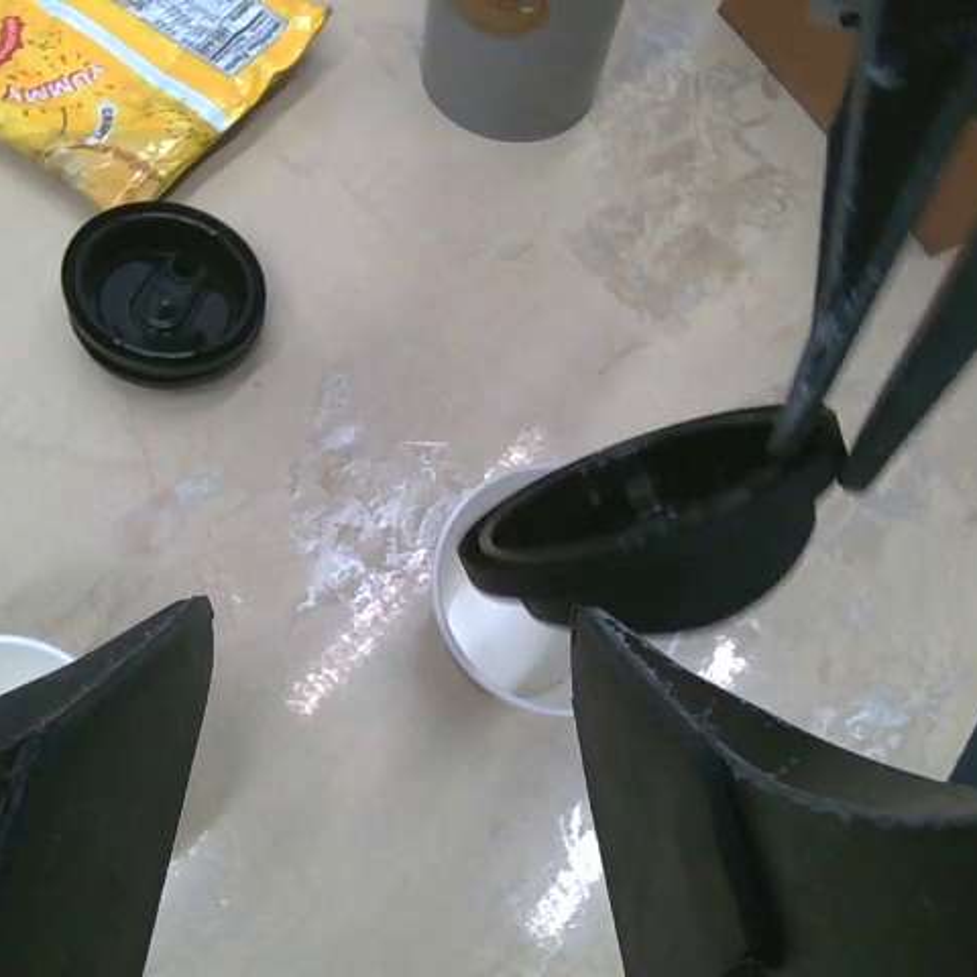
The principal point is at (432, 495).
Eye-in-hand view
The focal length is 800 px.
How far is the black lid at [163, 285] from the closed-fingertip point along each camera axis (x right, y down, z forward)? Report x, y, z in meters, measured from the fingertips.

-0.120, -0.124, 0.230

